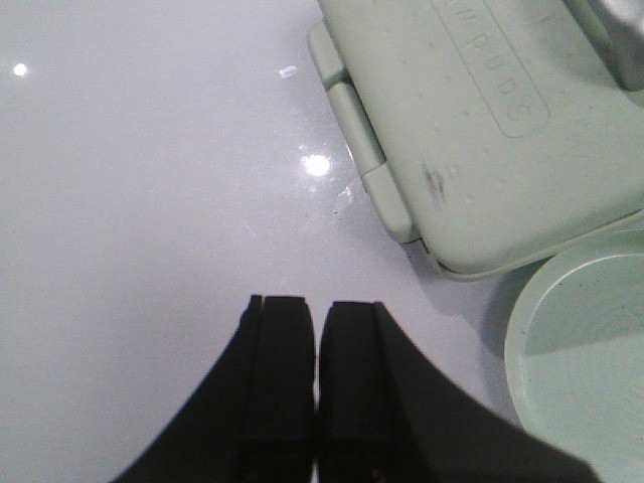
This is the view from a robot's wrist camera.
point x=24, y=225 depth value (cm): 49.7
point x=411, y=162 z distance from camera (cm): 30.5
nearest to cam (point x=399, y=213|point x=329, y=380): point x=329, y=380
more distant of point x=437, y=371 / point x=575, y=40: point x=575, y=40
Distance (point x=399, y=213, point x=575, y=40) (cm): 13.6
